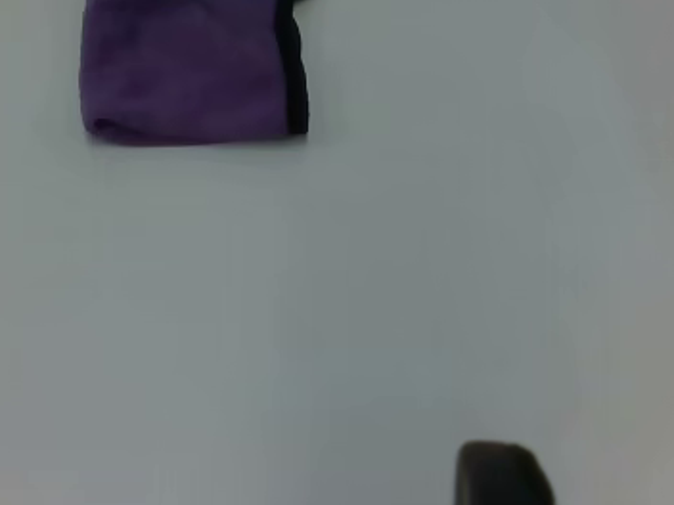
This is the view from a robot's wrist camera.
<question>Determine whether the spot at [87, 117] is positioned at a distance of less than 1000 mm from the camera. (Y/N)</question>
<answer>Y</answer>
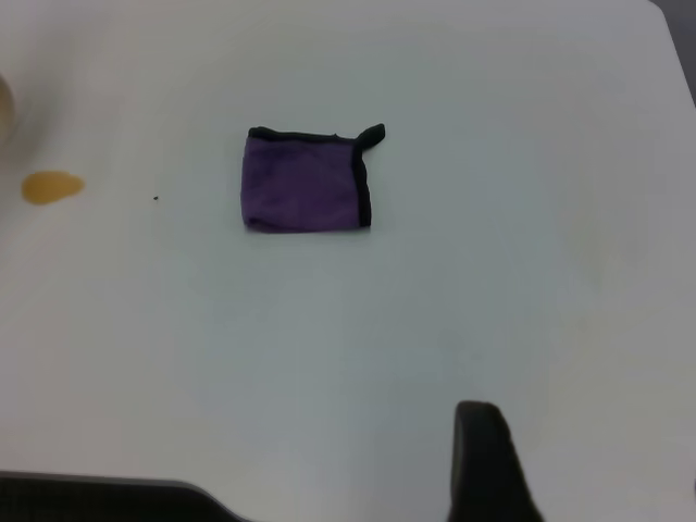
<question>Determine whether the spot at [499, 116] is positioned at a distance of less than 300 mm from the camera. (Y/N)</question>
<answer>N</answer>
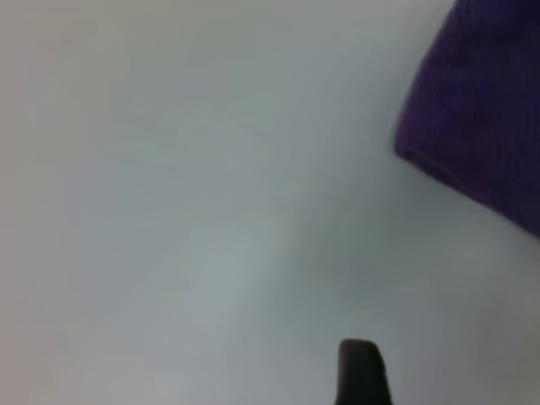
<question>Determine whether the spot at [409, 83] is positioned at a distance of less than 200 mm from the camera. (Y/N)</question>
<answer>N</answer>
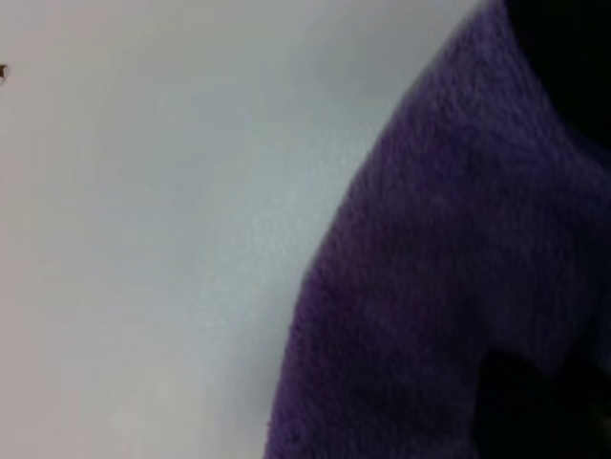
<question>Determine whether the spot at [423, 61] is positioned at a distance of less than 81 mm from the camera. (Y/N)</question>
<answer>N</answer>
